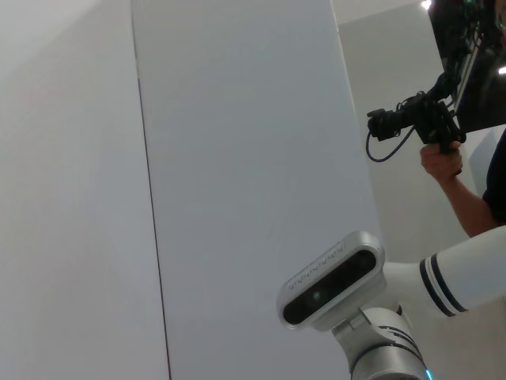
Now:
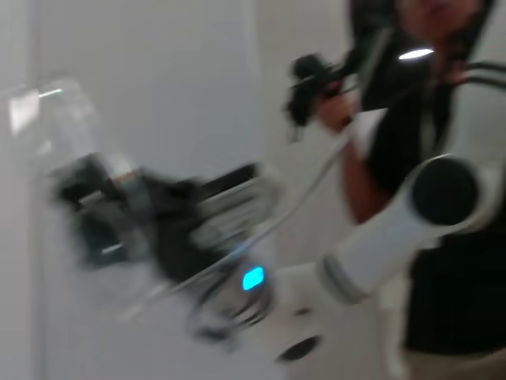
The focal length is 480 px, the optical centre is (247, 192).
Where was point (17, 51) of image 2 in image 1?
[131, 116]
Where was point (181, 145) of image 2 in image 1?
[286, 191]
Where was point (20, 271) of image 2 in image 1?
[143, 324]
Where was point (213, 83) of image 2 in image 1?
[313, 127]
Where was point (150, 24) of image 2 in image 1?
[248, 77]
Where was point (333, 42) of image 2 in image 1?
[426, 68]
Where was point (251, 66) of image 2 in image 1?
[351, 107]
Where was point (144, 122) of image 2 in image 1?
[248, 172]
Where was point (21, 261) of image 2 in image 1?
[144, 315]
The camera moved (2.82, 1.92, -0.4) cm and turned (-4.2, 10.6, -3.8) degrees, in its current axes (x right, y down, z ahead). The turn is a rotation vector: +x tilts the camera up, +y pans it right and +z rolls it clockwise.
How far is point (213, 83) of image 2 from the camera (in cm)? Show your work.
In image 1: (313, 127)
Lens distortion: small
Corrected for the turn = (313, 127) rotated by (4.2, -10.6, 3.8) degrees = (229, 93)
Parallax in x = 229 - 213 = 16 px
Pixels from centre = 229 - 247 = -18 px
Depth = (focal length · move right - pixels from centre · move ahead) / parallax = (480 · 2.82 - (-18) · (-0.4)) / 16 = (1353.6 - 7.2) / 16 = 1346.4 / 16 = 84.2 cm
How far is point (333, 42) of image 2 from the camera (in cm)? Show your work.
In image 1: (426, 68)
Lens distortion: small
Corrected for the turn = (426, 68) rotated by (4.2, -10.6, 3.8) degrees = (342, 46)
Parallax in x = 342 - 333 = 9 px, too small to triangulate
Depth by eye ≈ 198.0 cm
